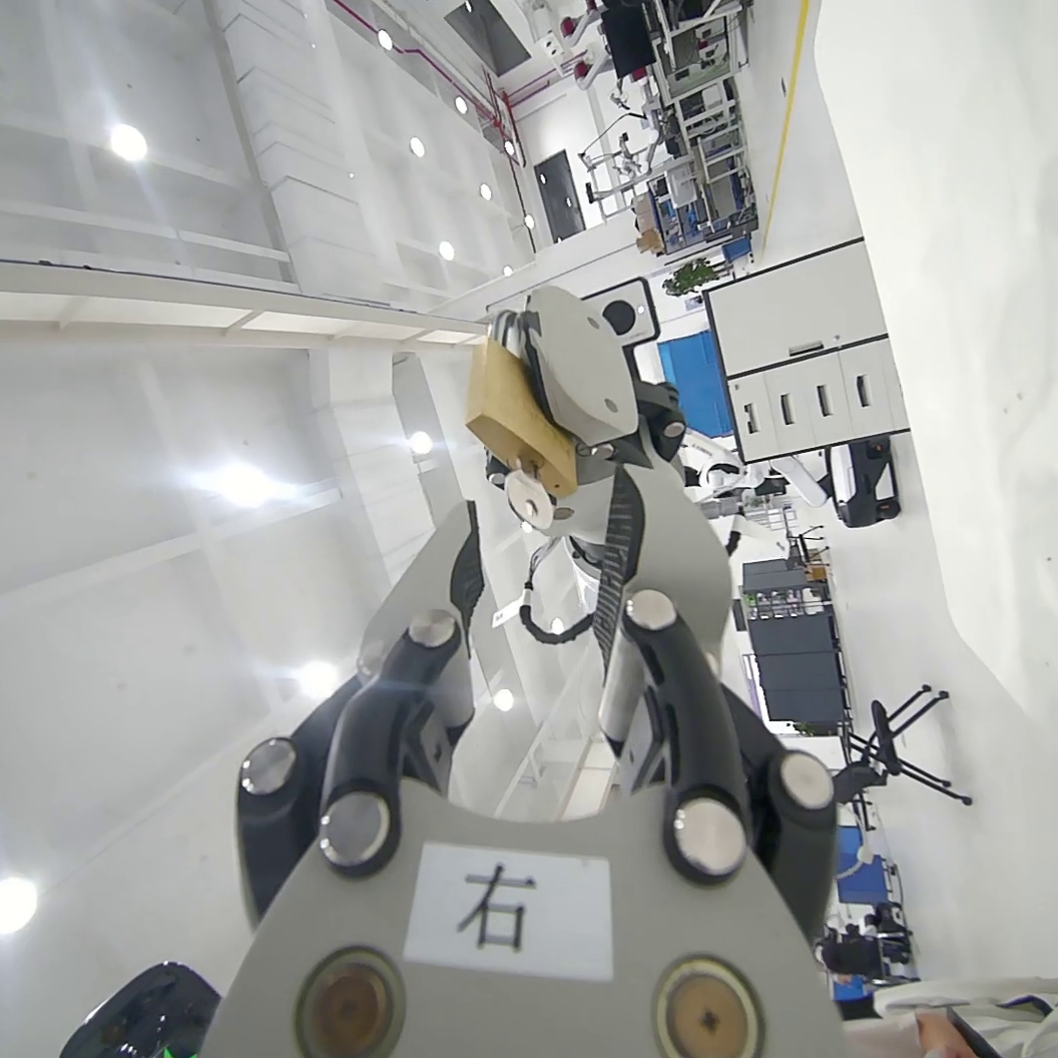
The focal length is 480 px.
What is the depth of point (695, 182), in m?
4.946
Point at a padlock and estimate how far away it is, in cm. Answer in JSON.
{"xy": [514, 416], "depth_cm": 14.1}
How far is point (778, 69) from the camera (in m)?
3.095
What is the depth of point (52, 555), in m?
2.390
